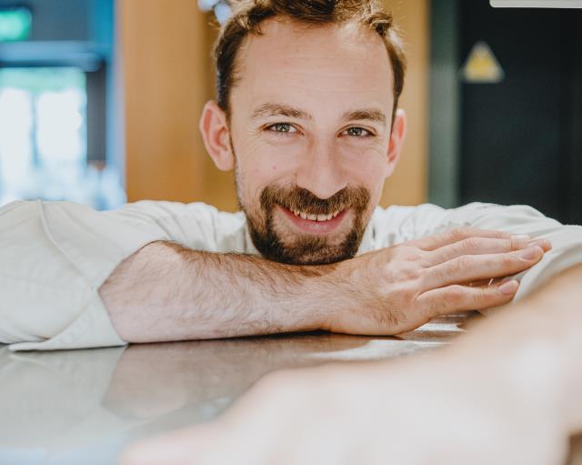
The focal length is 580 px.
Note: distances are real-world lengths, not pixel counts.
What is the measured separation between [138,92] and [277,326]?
101 inches

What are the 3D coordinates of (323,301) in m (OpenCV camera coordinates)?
(0.04, 0.09, 0.79)

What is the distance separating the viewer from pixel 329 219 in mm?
1141

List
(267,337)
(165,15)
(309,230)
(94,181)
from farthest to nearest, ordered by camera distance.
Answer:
1. (94,181)
2. (165,15)
3. (309,230)
4. (267,337)

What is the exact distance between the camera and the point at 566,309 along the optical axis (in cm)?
41

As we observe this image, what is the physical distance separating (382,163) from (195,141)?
2.18m

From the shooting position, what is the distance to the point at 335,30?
3.83 ft

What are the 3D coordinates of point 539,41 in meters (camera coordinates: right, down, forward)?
(1.53, -1.17, 3.55)

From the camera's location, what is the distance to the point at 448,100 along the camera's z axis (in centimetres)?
334

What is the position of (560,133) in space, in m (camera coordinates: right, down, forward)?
(1.65, -0.61, 3.53)

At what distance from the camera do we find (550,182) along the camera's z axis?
354cm

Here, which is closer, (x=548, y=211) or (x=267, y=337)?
(x=267, y=337)

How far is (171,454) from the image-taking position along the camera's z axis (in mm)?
287

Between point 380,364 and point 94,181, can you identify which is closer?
point 380,364

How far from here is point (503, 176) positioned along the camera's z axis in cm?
356

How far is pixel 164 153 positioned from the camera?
3.13 metres

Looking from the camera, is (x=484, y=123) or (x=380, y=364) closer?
(x=380, y=364)

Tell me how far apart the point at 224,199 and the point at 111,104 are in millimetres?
1086

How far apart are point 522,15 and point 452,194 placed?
122 cm

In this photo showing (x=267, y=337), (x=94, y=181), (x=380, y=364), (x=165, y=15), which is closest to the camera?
(x=380, y=364)

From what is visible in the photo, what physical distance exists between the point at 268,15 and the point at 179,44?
6.81ft

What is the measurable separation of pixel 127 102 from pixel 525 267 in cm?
264

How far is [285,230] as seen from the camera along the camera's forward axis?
1.15 m
